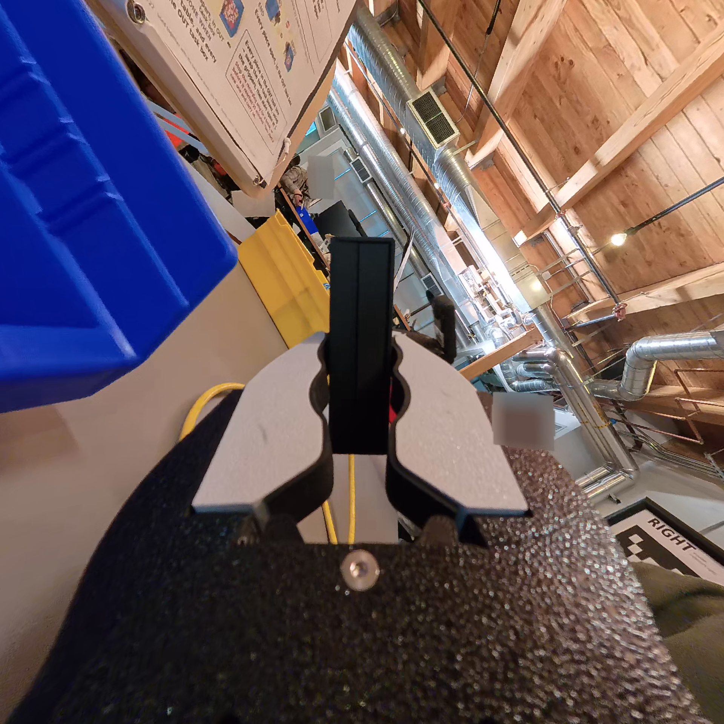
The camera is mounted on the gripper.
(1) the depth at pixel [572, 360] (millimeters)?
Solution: 3374 mm
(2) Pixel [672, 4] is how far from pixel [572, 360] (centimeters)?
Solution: 268.3 cm
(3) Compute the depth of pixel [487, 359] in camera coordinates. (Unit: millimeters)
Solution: 4069 mm
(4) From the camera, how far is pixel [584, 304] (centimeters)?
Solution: 393.0 cm
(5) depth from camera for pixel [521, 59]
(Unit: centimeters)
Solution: 269.4 cm
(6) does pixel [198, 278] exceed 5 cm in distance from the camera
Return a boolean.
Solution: true
